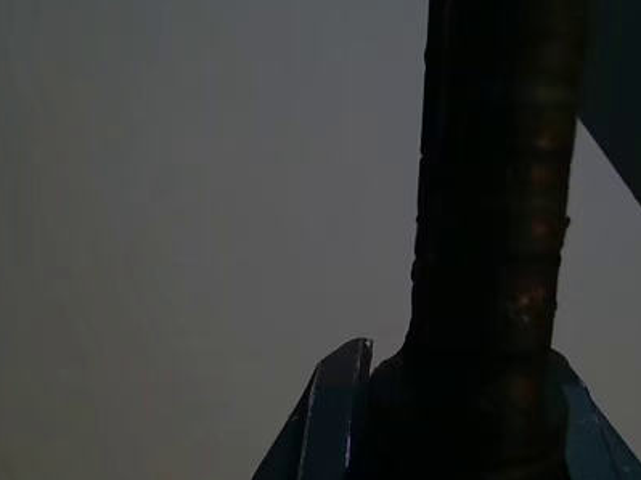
Q: From the camera's point of view, is the spot at pixel column 508, row 214 more than 0.1 metres away? (Y/N)
A: N
Q: What's the depth to the spot at pixel column 569, row 387, in m? Reply in plain English.
A: Maybe 0.077 metres.
Q: Would you say the spot at pixel column 440, row 206 sits under 0.026 metres away from the camera? (Y/N)
A: N
Q: Quick one: depth of the spot at pixel column 365, row 426, in m? Reply in plain English.
A: 0.075 metres from the camera.
